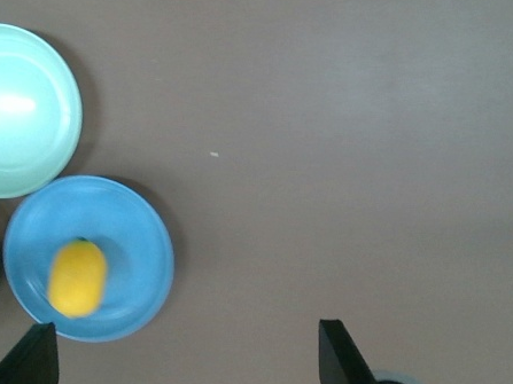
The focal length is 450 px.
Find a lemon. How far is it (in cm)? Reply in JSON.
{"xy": [77, 277], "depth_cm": 47.4}
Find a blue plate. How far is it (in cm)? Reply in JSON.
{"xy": [140, 247], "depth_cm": 52.2}
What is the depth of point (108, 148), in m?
0.52
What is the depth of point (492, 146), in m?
0.50
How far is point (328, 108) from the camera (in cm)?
50.6
